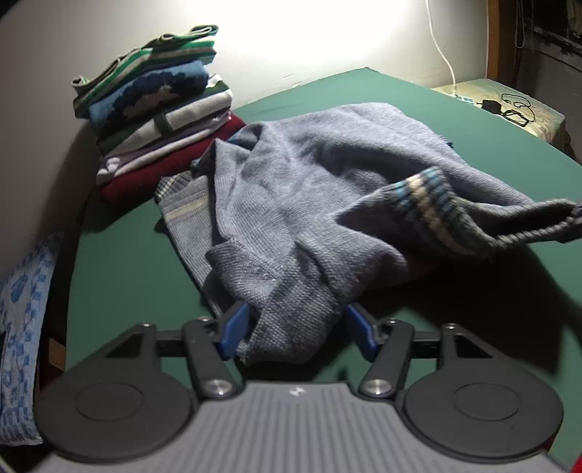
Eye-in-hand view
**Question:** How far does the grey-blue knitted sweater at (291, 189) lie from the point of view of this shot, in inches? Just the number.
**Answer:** 11

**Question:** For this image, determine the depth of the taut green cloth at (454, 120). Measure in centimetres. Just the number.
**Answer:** 39

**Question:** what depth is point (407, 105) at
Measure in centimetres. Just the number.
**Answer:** 45

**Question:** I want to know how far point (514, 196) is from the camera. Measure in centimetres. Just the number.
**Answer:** 15

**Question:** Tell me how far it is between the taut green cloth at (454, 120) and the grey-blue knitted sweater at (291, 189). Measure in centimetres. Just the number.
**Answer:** 34

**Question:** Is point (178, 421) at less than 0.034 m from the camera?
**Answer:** no

